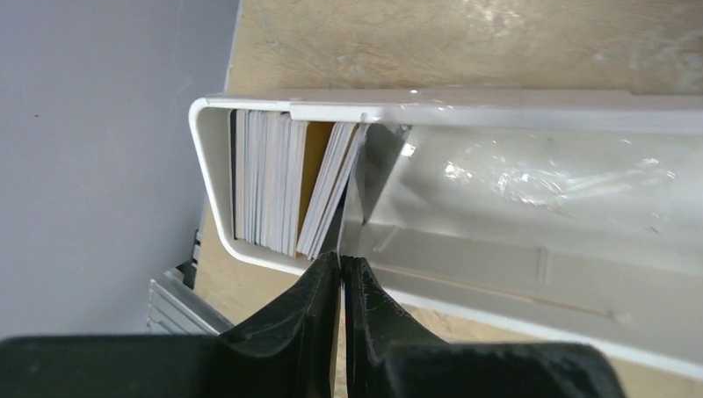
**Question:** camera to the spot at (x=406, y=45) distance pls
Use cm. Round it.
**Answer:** roughly 20 cm

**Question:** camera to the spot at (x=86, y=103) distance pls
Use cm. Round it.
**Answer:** roughly 24 cm

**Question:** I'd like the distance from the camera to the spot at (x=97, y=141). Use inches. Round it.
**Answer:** roughly 10 in

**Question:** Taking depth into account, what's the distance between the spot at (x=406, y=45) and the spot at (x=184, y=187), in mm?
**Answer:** roughly 262 mm

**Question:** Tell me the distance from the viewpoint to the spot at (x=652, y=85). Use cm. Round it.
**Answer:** roughly 15 cm

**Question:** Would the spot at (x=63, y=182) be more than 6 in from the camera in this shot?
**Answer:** yes

